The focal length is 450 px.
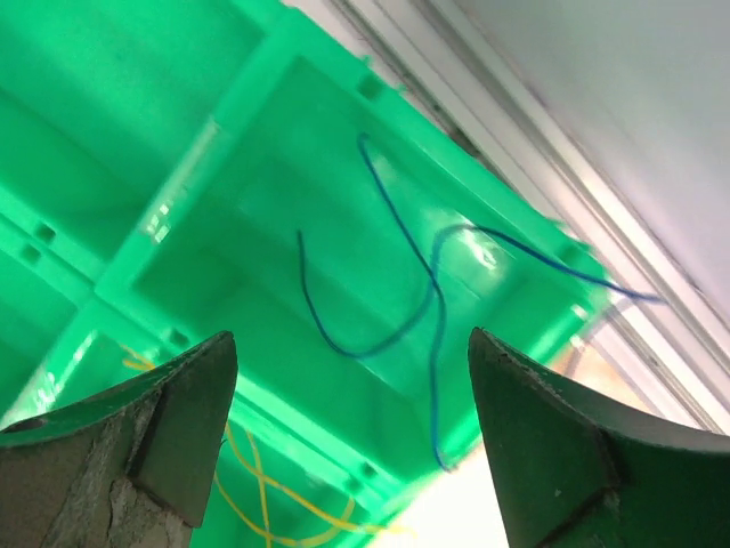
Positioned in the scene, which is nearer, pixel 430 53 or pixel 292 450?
pixel 292 450

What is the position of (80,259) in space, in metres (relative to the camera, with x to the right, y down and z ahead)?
(-0.106, -0.007, 0.164)

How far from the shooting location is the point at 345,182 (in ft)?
0.738

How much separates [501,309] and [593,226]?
69 mm

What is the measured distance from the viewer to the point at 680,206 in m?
0.220

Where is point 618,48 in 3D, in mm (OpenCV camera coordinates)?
(104, -94, 180)

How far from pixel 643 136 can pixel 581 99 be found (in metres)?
0.034

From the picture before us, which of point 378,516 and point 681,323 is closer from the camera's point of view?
point 378,516

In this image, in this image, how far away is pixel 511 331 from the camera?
0.221 metres

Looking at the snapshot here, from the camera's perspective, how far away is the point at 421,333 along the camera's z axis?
0.245 m

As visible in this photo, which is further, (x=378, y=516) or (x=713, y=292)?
(x=713, y=292)

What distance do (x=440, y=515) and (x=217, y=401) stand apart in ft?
0.672

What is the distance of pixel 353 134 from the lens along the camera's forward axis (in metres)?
0.219

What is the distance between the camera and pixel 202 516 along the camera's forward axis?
118 mm

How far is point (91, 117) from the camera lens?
22.4 cm

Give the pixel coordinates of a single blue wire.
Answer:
(435, 343)

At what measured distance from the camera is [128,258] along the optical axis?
6.17 inches

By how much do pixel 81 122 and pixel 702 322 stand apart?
0.350 meters
